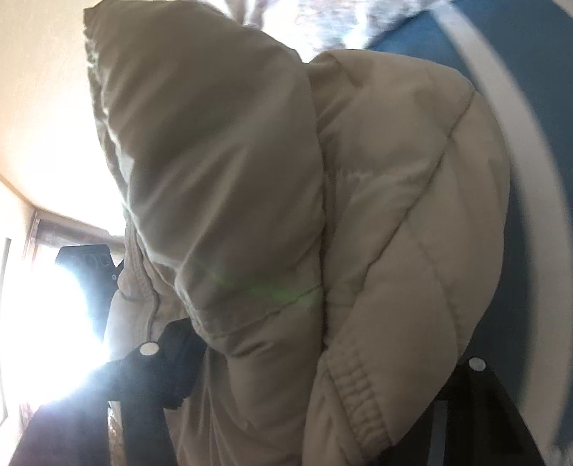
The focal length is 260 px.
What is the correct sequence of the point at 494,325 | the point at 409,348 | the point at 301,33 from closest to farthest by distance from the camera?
the point at 409,348 → the point at 494,325 → the point at 301,33

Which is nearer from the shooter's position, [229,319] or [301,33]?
[229,319]

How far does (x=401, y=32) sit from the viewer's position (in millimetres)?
207

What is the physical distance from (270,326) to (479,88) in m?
0.208

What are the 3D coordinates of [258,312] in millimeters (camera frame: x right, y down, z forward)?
(-8, 22, 70)

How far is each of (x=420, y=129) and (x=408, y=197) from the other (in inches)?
0.83

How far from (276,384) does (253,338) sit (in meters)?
0.017

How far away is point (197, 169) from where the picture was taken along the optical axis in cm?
6.4

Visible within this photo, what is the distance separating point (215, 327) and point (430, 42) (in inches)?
11.28

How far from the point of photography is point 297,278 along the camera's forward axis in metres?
0.073

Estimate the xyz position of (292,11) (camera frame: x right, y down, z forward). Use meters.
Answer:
(0.010, -0.254, 0.222)

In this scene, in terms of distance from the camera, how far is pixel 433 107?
2.60 inches

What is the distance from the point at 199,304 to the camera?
69 millimetres

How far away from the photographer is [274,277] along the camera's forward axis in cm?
7.2

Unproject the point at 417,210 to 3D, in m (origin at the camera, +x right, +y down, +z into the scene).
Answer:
(0.036, -0.006, 0.065)

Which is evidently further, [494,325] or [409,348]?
[494,325]

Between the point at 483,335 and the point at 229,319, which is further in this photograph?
the point at 483,335

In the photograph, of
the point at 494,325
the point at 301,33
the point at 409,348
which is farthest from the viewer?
the point at 301,33

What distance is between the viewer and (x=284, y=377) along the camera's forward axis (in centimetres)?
6.9

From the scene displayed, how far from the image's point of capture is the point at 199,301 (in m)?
0.069

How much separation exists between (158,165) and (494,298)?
0.162 meters

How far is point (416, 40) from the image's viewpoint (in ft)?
0.628
